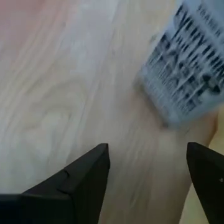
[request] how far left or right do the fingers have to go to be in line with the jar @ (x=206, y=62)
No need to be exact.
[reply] 0.02 meters right
